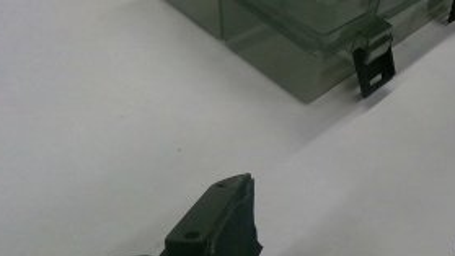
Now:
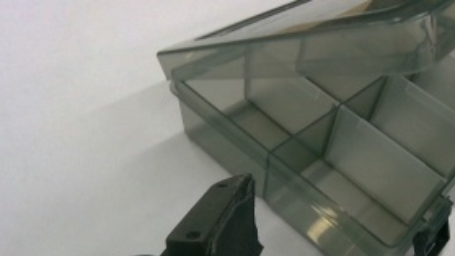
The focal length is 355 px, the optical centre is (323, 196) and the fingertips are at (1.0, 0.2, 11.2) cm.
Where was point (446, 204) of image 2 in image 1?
[384, 27]
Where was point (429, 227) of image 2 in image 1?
[369, 46]
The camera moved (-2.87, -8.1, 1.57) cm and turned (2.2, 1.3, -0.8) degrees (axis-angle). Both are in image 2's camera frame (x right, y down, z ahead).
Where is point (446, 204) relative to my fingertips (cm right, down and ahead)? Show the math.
In image 1: (384, 27)
Lens distortion: small
Corrected for the turn = (384, 27) rotated by (-2.2, -1.3, 0.8) degrees = (377, 45)
Shift in y = 45 - 204 = -159 px
Pixels from centre = 45 - 196 = -151 px
Depth = (focal length × move down - pixels from centre × move ahead) / shift = (355 × (-8.1) - (-151) × 1.57) / (-159) = (-2875.5 - (-237.07)) / (-159) = -2638.43 / (-159) = 16.6 cm
Right of the camera = (x - centre x) × depth / focal length = (446 - 323) × 16.6 / 355 = 5.8 cm
Down from the camera = (y - centre y) × depth / focal length = (204 - 196) × 16.6 / 355 = 0.4 cm
Offset = (right, down, depth) - fingertips = (5.8, 0.4, 16.6) - (1.0, 0.2, 11.2) = (4.8, 0.2, 5.4) cm
Between the fingers? no
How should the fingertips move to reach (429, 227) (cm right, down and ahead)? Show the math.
In image 1: (369, 46)
Lens distortion: small
Corrected for the turn = (369, 46) rotated by (-2.2, -1.3, 0.8) degrees = (362, 63)
Shift in y = 63 - 227 = -164 px
Pixels from centre = 63 - 196 = -133 px
Depth = (focal length × move down - pixels from centre × move ahead) / shift = (355 × (-8.1) - (-133) × 1.57) / (-164) = (-2875.5 - (-208.81)) / (-164) = -2666.69 / (-164) = 16.3 cm
Right of the camera = (x - centre x) × depth / focal length = (429 - 323) × 16.3 / 355 = 4.9 cm
Down from the camera = (y - centre y) × depth / focal length = (227 - 196) × 16.3 / 355 = 1.4 cm
Offset = (right, down, depth) - fingertips = (4.9, 1.4, 16.3) - (1.0, 0.2, 11.2) = (3.9, 1.2, 5.1) cm
Between the fingers? no
